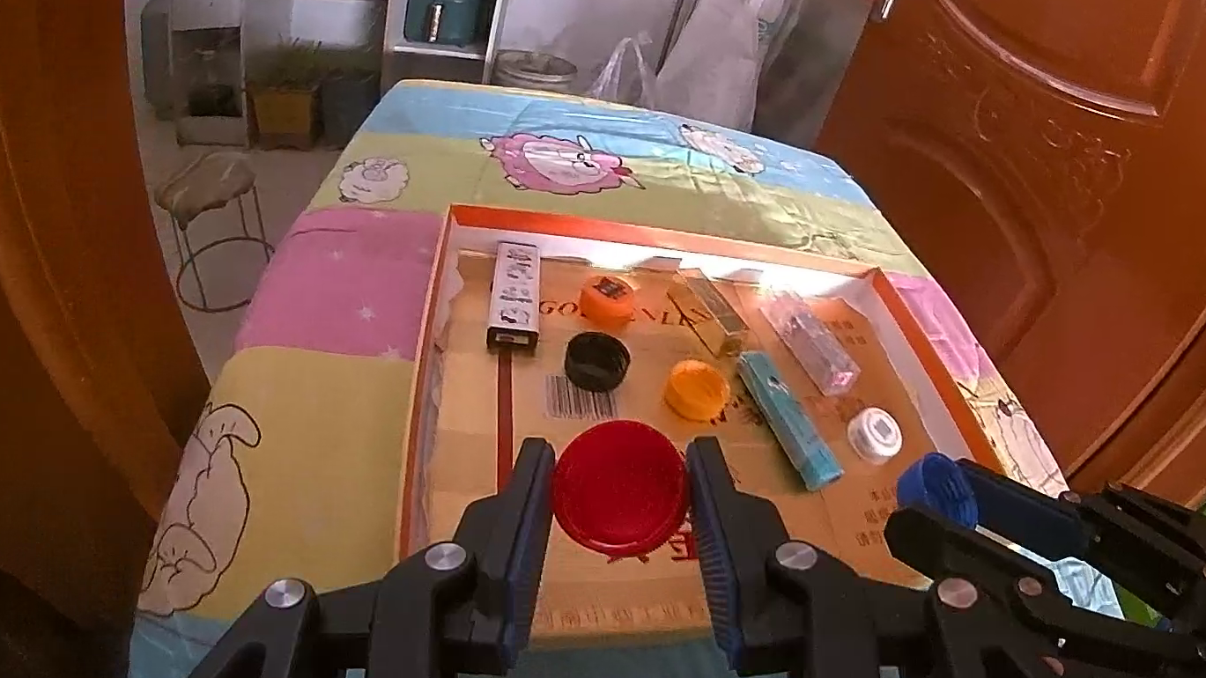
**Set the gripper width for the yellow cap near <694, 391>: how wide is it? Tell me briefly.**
It's about 30 mm across.

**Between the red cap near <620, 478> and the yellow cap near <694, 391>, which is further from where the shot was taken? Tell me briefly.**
The yellow cap sits farther back.

